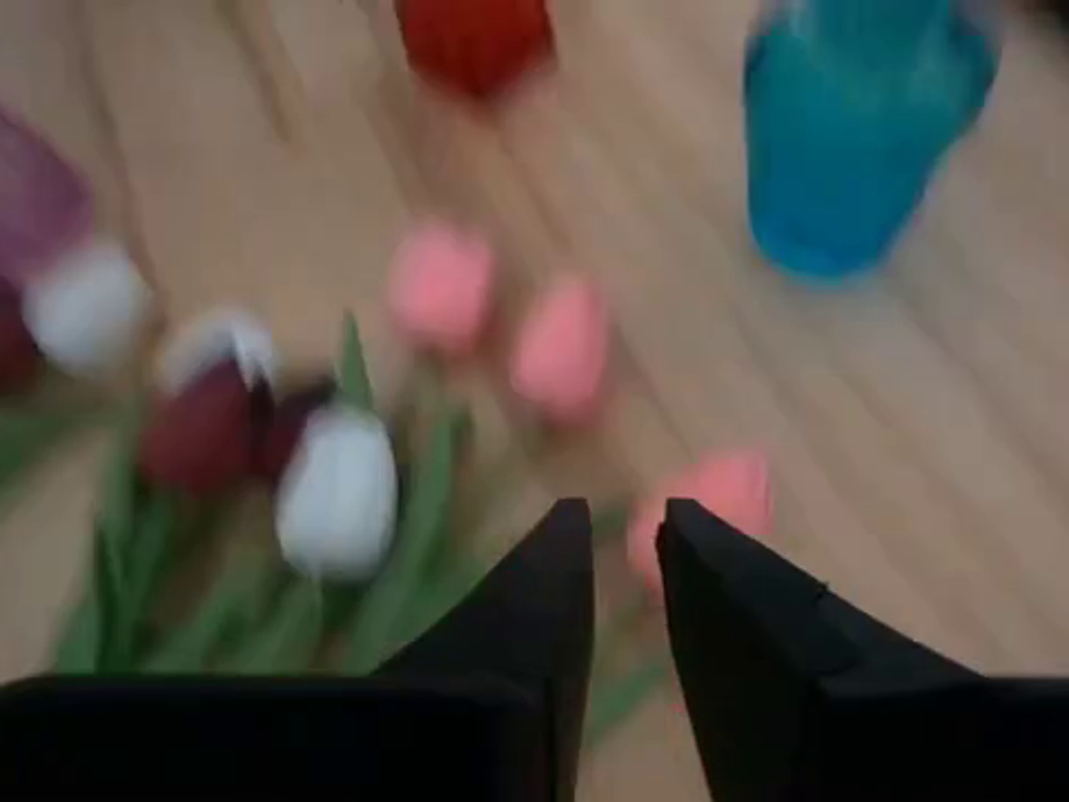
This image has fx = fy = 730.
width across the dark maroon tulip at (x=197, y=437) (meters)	0.033
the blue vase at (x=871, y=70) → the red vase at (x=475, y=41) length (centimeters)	16.9
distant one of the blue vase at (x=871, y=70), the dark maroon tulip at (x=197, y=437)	dark maroon tulip
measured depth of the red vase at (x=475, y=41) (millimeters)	294
